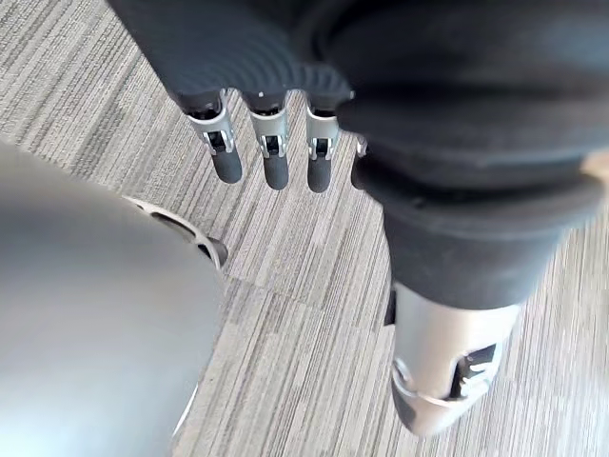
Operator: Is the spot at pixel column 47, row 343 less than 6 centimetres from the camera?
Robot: No
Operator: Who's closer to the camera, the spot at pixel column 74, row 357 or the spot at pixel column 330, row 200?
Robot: The spot at pixel column 74, row 357
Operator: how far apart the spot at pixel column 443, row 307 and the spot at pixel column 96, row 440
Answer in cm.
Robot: 10.7 centimetres
